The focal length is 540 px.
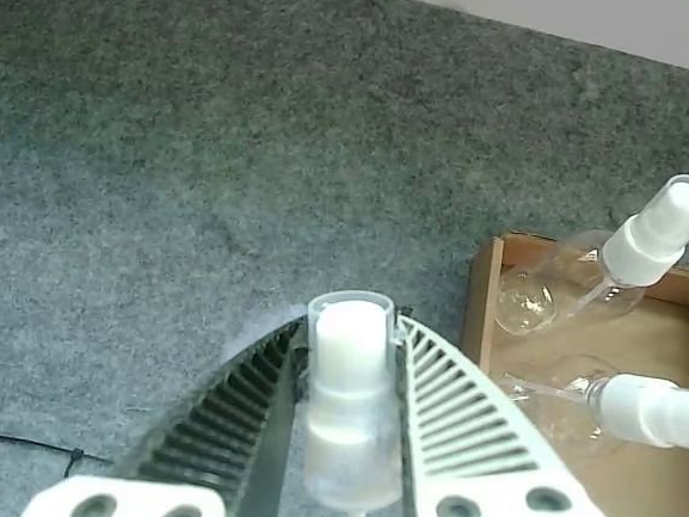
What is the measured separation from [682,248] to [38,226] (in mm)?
305

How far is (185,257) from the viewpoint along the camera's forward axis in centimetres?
29.9

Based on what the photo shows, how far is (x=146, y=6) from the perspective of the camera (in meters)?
0.336

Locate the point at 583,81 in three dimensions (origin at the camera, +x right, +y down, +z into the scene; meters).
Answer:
(0.155, -0.115, 0.354)

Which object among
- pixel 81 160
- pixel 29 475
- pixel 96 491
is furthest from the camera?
pixel 81 160

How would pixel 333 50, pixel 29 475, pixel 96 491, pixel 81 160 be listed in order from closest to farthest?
1. pixel 96 491
2. pixel 29 475
3. pixel 81 160
4. pixel 333 50

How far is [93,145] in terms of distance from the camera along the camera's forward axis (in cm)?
31.0

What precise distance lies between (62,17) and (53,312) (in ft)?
0.600

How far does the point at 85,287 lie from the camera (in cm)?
29.0

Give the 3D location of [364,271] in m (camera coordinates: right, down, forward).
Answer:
(0.012, 0.007, 0.307)

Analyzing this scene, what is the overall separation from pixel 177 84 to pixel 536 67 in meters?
0.229

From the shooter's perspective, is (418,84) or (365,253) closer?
(365,253)

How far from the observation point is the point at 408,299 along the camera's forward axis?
30.6 centimetres

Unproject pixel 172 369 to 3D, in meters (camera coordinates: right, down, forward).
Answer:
(-0.091, 0.058, 0.283)

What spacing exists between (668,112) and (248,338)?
30.3cm

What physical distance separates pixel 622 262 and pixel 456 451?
0.143 metres

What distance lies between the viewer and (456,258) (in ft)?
1.033

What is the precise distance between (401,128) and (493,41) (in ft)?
0.299

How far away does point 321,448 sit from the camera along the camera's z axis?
12.2 cm

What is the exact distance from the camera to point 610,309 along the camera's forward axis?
236 millimetres

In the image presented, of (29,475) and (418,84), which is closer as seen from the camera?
(29,475)

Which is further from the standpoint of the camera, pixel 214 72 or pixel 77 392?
pixel 214 72

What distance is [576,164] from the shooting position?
33.8cm
